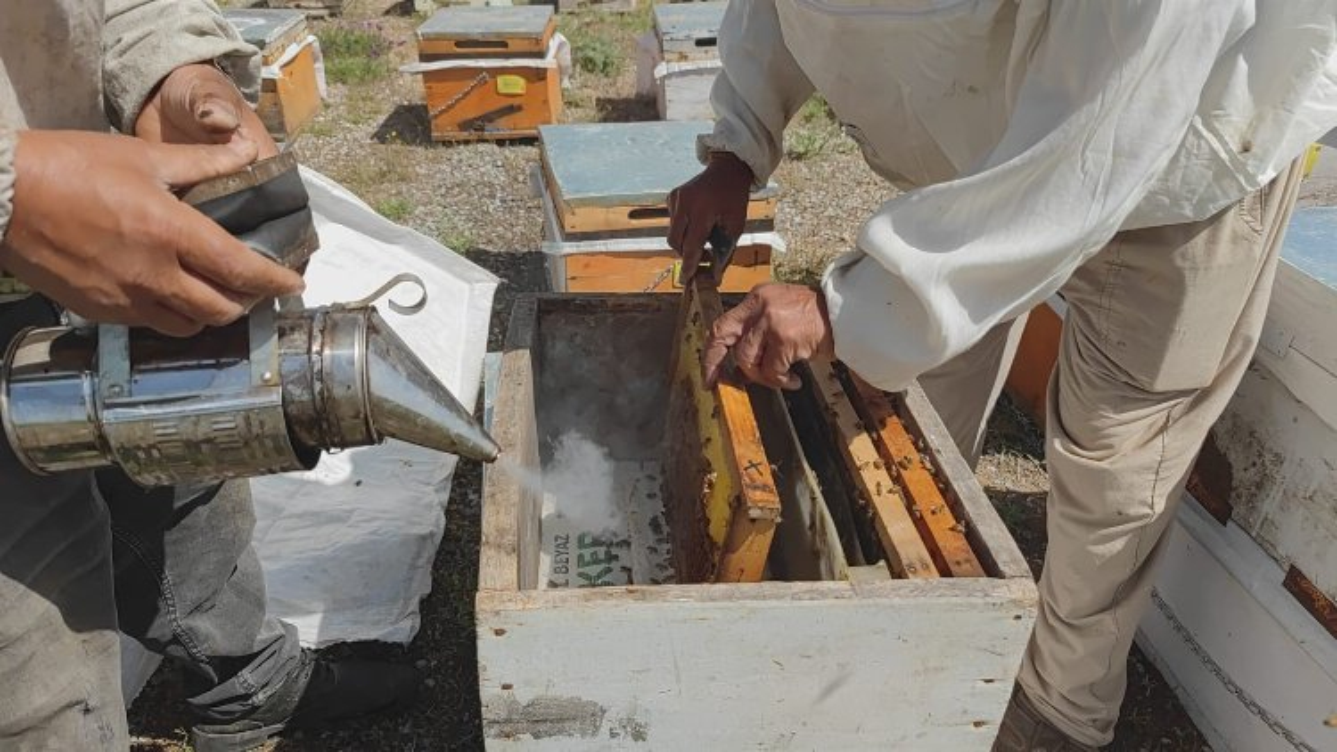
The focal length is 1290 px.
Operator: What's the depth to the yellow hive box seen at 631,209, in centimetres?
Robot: Looks like 205.7 centimetres.
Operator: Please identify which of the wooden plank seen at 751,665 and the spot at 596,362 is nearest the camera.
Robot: The wooden plank seen at 751,665 is nearer the lens.
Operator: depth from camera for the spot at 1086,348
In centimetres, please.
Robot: I'd estimate 134.6 centimetres.
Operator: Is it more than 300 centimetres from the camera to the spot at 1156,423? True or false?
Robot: false
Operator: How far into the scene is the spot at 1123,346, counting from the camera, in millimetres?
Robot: It's roughly 1298 millimetres from the lens.
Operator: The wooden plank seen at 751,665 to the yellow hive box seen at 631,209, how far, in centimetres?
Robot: About 114.6 centimetres apart.
